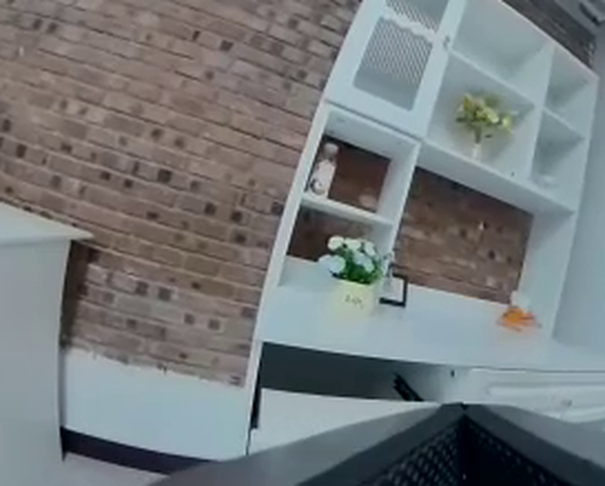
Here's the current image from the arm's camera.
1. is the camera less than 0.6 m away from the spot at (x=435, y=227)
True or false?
False
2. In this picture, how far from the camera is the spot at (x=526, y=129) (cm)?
97.2 cm
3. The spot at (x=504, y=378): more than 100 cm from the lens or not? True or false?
False
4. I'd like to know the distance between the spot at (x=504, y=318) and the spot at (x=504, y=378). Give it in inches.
26.5 in
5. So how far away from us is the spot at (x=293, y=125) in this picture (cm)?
118.2 cm
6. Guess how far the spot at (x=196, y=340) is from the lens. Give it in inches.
46.6 in
